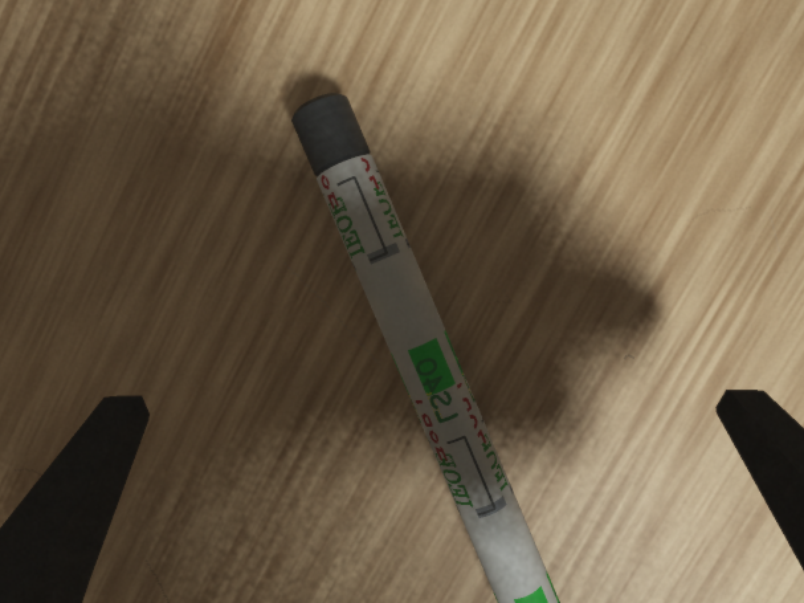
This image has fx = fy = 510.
- What left-right shift would put the TCP in line with pixel 799,139? (Unit: cm) Answer in a sentence.
- I'd say 8.0 centimeters to the right.
- If the jaws kept going straight ahead, would they pass within 4 centimeters of pixel 64,194?
- no
- What lateral correction lines the TCP up with pixel 559,163? (Unit: cm) Tell me briefly.
- Roughly 3.0 centimeters to the right.
- How far forward of the tool tip is the marker, along the tool axis? (Unit: cm) Answer in a sentence.
- It's 1.4 centimeters.
- how far do the fingers have to go forward to get to pixel 559,163
(Unit: cm) Tell me briefly.
- Around 4.4 centimeters to go.
